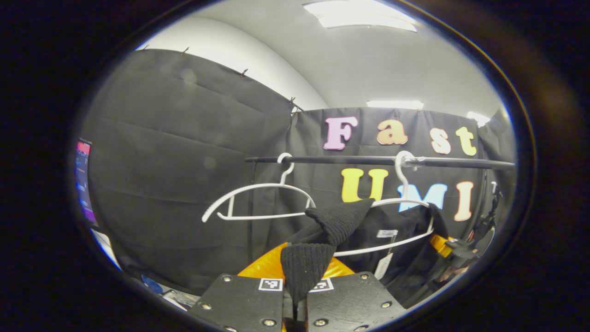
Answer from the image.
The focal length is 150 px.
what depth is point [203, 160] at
758 millimeters
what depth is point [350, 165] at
1017 millimeters
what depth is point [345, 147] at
1087 millimeters
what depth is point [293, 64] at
1844 millimeters
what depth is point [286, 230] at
1041 millimeters
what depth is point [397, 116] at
930 millimeters
